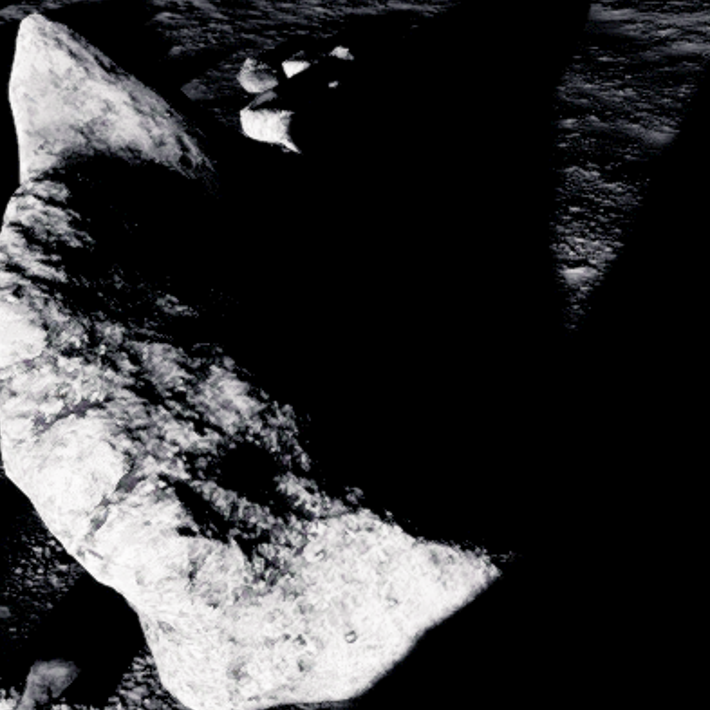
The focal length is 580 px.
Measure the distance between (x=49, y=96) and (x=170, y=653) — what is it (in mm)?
2481

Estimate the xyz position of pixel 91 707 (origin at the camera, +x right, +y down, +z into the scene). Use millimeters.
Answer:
(-1178, 1600, 2614)

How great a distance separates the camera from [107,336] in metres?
2.28

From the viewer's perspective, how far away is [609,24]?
27.9ft

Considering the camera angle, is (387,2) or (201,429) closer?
(201,429)

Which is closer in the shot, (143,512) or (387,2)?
(143,512)

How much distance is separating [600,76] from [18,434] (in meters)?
7.39

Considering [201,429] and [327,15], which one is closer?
[201,429]

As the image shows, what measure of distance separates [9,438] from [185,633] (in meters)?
1.03

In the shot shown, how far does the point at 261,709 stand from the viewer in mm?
2599

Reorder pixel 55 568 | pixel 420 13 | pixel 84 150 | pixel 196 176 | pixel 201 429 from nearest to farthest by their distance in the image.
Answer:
pixel 201 429 → pixel 84 150 → pixel 196 176 → pixel 55 568 → pixel 420 13

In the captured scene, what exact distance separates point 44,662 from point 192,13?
33.3 feet

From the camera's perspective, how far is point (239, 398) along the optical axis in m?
2.38

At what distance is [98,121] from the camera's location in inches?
109

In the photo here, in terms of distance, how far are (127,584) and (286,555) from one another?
0.62 m

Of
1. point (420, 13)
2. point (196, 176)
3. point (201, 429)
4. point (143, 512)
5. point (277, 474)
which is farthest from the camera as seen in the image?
point (420, 13)

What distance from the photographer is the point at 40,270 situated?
2258mm

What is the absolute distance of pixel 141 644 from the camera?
2843 mm

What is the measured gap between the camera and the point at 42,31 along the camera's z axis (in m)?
2.76

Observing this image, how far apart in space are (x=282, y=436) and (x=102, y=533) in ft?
2.53

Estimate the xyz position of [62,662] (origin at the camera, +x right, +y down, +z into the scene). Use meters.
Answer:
(-1.37, 1.46, 2.76)

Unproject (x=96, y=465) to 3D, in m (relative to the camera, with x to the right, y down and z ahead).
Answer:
(-0.90, 0.40, 2.10)

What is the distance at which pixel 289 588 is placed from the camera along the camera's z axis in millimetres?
2450
